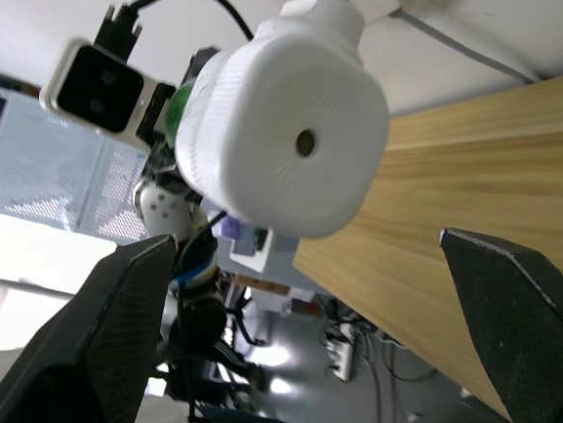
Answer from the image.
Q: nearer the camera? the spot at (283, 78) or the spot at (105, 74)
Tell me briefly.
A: The spot at (283, 78) is nearer.
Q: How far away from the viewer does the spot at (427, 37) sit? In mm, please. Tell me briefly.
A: That's 358 millimetres.
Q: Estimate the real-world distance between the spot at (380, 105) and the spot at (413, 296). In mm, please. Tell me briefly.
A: Around 384 millimetres.
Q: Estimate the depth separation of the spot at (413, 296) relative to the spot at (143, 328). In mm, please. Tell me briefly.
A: Roughly 366 millimetres farther from the camera.
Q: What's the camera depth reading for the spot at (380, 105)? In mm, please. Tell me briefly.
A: Estimated at 107 millimetres.
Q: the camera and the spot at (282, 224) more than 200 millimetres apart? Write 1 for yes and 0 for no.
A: 0
